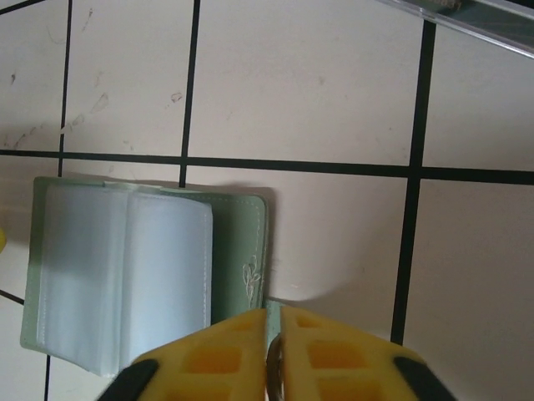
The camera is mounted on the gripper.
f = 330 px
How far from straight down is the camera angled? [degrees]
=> around 28 deg
